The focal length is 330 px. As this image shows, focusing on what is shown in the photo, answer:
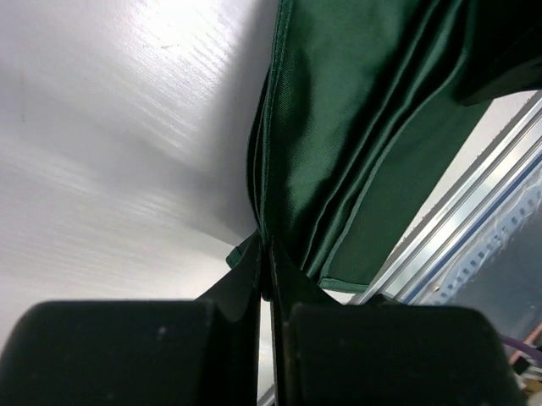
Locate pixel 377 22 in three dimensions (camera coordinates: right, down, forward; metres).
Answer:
(0.050, -0.087, 0.157)

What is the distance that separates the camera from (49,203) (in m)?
0.139

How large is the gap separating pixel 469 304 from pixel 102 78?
421 millimetres

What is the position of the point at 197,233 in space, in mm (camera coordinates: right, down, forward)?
(-40, 15, 178)

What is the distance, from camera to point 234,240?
190 mm

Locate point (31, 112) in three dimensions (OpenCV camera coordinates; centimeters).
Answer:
(-8.8, -3.4, 12.0)

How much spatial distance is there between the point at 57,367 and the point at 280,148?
0.485ft

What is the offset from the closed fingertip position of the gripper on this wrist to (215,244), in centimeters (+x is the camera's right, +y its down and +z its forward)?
(-2.8, 0.4, 3.7)

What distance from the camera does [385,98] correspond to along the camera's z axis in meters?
0.175

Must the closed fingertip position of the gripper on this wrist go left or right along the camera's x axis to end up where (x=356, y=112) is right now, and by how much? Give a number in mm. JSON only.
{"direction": "right", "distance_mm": 49}

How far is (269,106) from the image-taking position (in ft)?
0.509

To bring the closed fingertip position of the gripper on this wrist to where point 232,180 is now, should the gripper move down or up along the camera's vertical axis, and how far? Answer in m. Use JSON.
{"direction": "up", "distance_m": 0.031}

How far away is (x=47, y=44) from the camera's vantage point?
0.113 metres

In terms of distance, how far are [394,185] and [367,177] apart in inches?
1.04

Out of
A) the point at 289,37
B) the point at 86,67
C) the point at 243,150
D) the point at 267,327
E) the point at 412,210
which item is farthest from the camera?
the point at 412,210

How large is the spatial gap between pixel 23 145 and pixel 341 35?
142mm

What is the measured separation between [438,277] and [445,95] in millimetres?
186

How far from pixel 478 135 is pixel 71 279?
0.899 ft

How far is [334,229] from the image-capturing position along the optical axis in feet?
0.671

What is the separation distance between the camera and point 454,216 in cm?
27.7

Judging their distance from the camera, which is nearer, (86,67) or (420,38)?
(86,67)

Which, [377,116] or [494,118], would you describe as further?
[494,118]

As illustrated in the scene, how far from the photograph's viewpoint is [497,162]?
0.870 ft

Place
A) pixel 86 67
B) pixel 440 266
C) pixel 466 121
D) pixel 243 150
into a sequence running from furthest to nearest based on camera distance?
pixel 440 266, pixel 466 121, pixel 243 150, pixel 86 67

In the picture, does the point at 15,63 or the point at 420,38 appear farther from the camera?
the point at 420,38

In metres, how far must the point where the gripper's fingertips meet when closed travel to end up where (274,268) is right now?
0.044

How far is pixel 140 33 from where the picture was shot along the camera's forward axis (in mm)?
122
